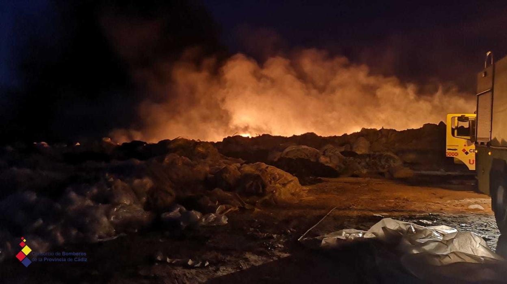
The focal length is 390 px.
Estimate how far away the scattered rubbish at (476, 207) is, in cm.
833.6
